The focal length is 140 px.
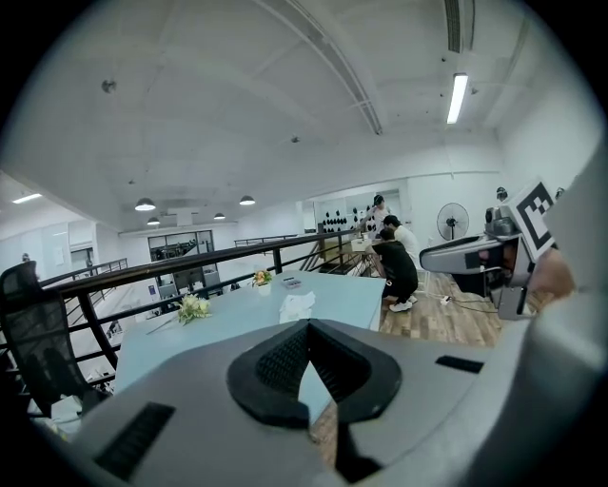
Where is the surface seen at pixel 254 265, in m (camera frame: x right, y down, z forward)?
(-2.024, 0.913, 5.682)

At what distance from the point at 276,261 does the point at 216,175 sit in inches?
170.96

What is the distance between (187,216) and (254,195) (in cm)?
280.4

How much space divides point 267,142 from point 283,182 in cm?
140.2

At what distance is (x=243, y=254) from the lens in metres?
1.006

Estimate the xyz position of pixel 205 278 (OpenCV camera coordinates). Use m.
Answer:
(-4.691, 1.643, 6.035)

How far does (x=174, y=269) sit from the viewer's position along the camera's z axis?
2.140ft

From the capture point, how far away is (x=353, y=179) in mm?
3440

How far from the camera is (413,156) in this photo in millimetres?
2573

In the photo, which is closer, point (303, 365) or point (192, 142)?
point (303, 365)

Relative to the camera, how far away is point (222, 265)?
6.448 metres

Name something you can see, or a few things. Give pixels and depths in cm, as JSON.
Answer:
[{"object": "pack", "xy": [296, 307], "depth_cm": 51.5}]

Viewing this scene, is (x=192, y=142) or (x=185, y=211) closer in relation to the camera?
(x=192, y=142)

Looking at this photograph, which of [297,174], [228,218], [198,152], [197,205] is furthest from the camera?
[228,218]

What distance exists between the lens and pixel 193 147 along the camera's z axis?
2.551 m

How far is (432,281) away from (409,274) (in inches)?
50.57

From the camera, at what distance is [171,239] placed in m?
4.623

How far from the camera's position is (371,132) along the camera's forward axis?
292.6 centimetres
